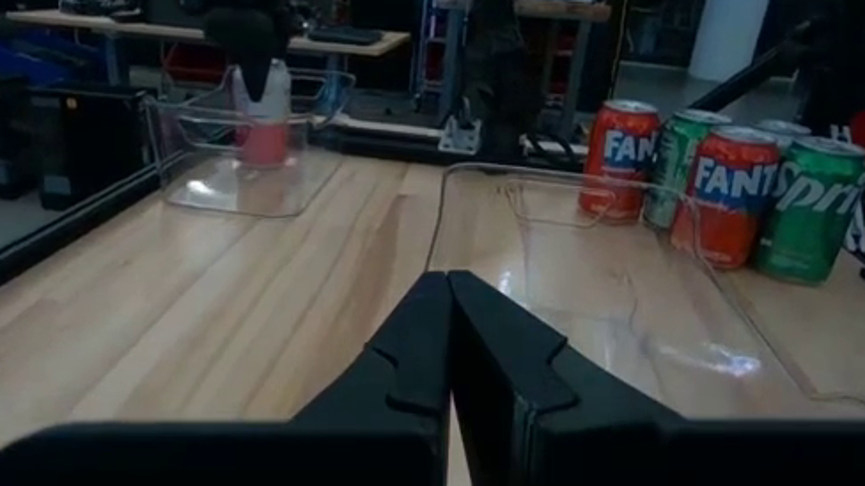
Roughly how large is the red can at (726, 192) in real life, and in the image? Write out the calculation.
Real size ≈ 12.2 cm
Edges: (705, 258), (748, 129)
Apparent size = √((748 − 705)² + (258 − 129)²) = 136 px
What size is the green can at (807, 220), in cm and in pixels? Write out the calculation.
Real size ≈ 12.5 cm
Edges: (788, 279), (834, 141)
Apparent size = √((834 − 788)² + (279 − 141)²) = 145 px
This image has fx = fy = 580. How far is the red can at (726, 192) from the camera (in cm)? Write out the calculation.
Depth = focal length × real size ÷ apparent size = 580 × 12.2 ÷ 136 = 52.0 cm
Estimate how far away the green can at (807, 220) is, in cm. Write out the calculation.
Depth = focal length × real size ÷ apparent size = 580 × 12.5 ÷ 145 = 50.0 cm
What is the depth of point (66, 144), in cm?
248.1
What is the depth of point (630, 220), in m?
0.616
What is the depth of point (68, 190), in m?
2.561
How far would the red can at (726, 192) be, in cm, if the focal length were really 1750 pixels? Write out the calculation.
Depth = focal length × real size ÷ apparent size = 1750 × 12.2 ÷ 136 = 157.0 cm
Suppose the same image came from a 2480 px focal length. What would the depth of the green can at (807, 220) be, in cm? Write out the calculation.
Depth = focal length × real size ÷ apparent size = 2480 × 12.5 ÷ 145 = 213.8 cm
